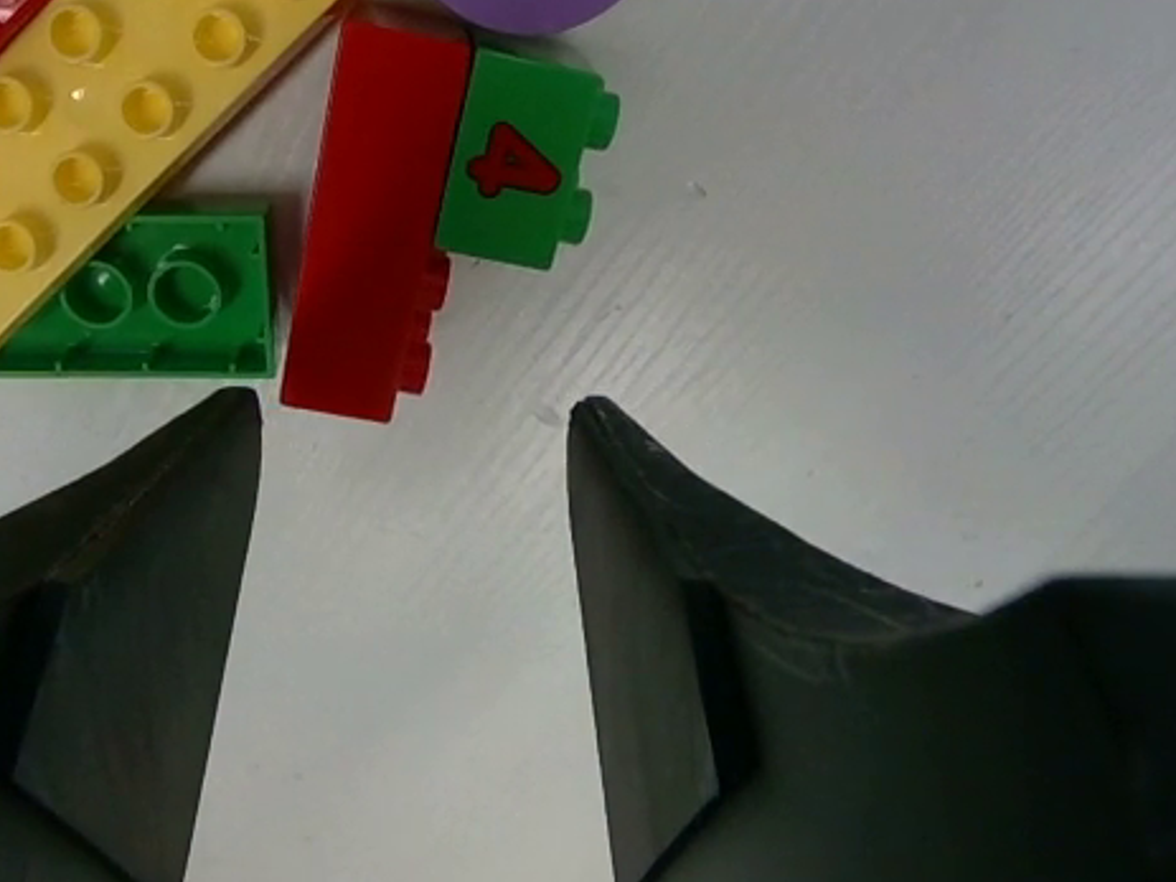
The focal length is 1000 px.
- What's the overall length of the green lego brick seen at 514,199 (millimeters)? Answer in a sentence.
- Judging from the image, the green lego brick seen at 514,199 is about 32 mm long.
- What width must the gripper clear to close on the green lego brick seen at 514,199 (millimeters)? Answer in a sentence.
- Measured across, the green lego brick seen at 514,199 comes to 20 mm.
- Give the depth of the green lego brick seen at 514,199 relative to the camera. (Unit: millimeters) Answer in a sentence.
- Measured from the camera, the green lego brick seen at 514,199 is 155 mm away.
